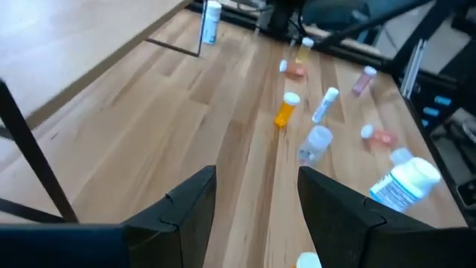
Q: what side of the white bottle at (331, 95) is the gripper on, horizontally speaking, in this image?
A: left
Q: camera frame: the location of the orange bottle at (291, 99) relative to the white bottle at (331, 95), as left/right, up/down, forward/back distances? Report lengths in mm.
A: left: 75 millimetres, down: 11 millimetres, back: 29 millimetres
